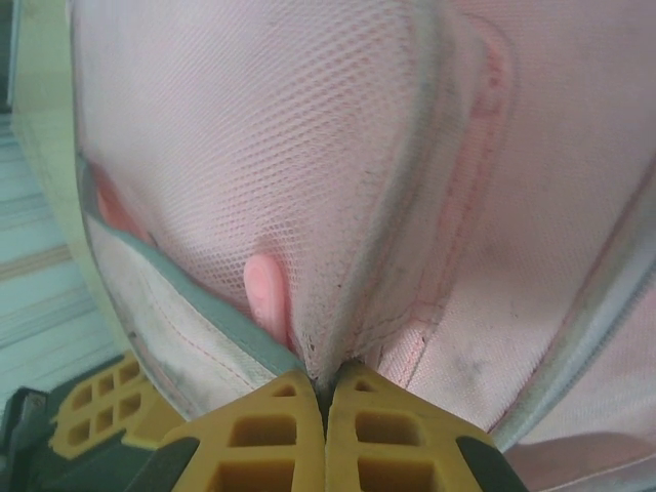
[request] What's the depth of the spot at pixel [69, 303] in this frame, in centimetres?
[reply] 71.9 centimetres
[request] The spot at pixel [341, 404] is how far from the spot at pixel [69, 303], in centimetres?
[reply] 79.9 centimetres
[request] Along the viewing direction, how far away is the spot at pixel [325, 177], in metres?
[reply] 0.104 metres
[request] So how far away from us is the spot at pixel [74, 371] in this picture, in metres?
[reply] 0.702 metres
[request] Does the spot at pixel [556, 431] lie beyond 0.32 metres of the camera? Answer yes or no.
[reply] no
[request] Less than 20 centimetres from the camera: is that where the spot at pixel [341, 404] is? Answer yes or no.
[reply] yes
